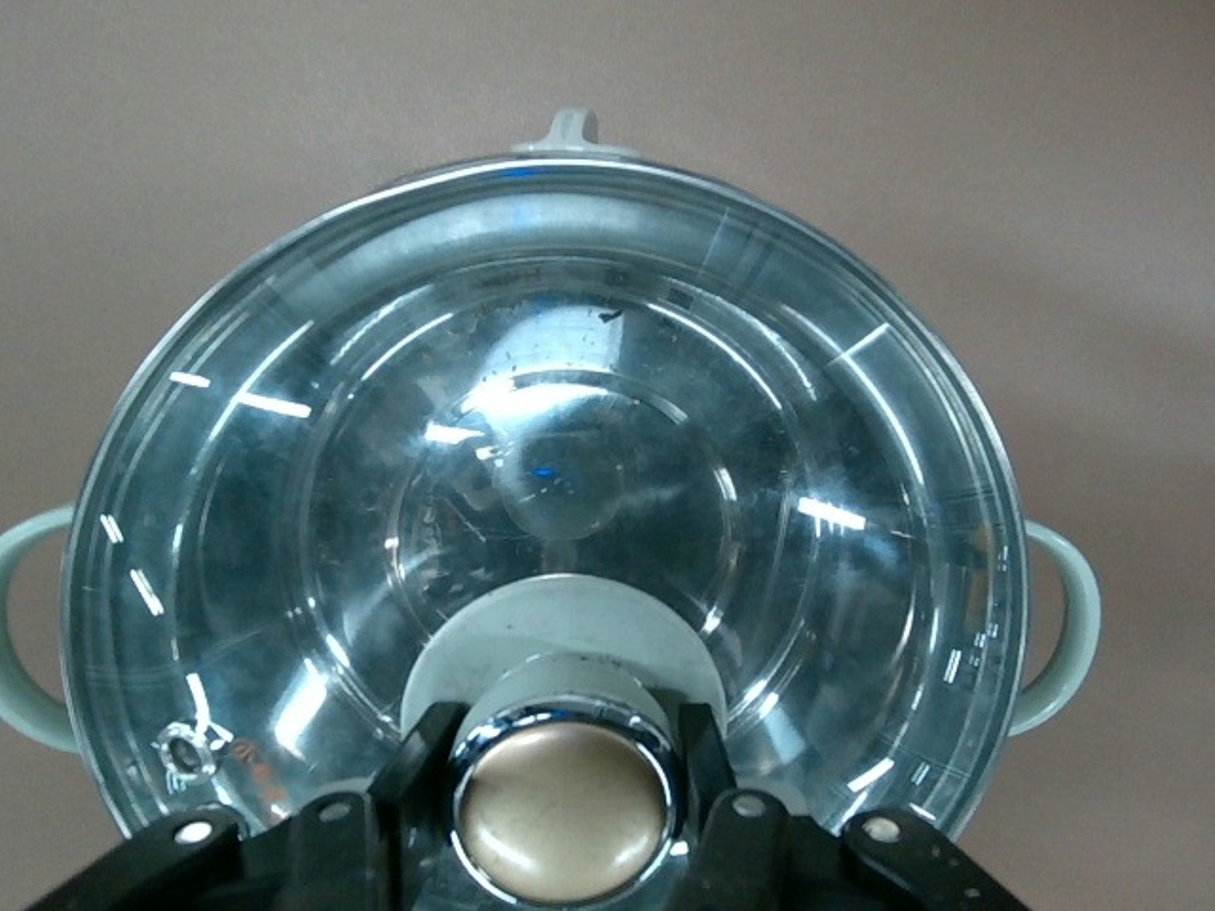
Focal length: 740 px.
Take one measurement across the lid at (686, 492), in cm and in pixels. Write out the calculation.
Real size ≈ 24.1 cm
Opposite edges: (84, 492), (1014, 492)
Size in the image = 1014 - 84 = 930 px
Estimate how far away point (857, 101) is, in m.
0.294
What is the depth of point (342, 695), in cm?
23.0
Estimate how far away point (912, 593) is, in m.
0.215
